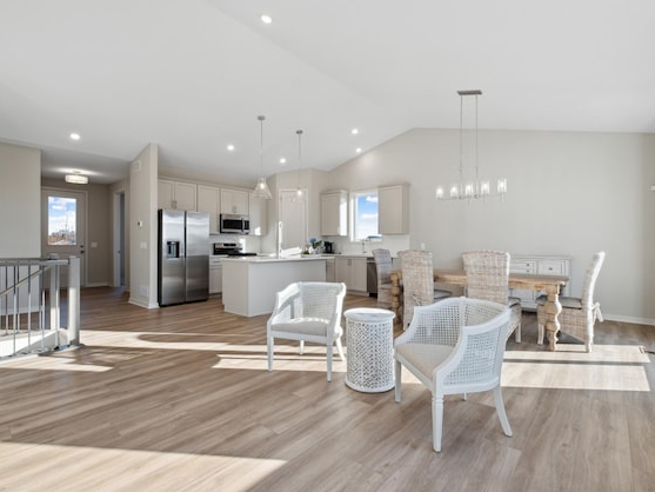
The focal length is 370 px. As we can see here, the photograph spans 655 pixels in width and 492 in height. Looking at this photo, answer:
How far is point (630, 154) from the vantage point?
492 centimetres

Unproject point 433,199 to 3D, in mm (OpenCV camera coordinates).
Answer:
(1921, -841, 6688)

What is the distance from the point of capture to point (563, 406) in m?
2.47

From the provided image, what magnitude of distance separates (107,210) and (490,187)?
8.69m

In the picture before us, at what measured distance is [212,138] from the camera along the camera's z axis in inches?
250

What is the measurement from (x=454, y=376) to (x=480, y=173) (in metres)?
4.92

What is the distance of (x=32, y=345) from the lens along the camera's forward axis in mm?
3787

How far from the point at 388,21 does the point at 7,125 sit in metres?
5.24

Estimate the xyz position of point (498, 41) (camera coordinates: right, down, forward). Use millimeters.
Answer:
(1467, -1753, 3158)

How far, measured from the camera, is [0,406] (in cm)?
256

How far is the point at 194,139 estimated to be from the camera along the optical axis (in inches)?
249

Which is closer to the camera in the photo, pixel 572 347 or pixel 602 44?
pixel 602 44

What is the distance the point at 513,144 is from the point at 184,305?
6.09 metres

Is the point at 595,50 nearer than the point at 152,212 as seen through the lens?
Yes

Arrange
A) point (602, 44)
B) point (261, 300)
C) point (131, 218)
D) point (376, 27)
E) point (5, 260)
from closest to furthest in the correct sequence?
point (602, 44), point (376, 27), point (5, 260), point (261, 300), point (131, 218)

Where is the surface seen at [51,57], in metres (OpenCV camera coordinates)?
(-2.89, -1.98, 3.98)

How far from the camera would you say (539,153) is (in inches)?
221

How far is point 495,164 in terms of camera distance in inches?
236

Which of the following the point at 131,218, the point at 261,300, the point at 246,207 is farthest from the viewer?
the point at 246,207

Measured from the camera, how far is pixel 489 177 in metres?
6.07

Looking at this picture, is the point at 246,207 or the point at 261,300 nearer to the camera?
the point at 261,300

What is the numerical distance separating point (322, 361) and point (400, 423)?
128 centimetres

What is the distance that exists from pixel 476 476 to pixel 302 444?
0.90 meters
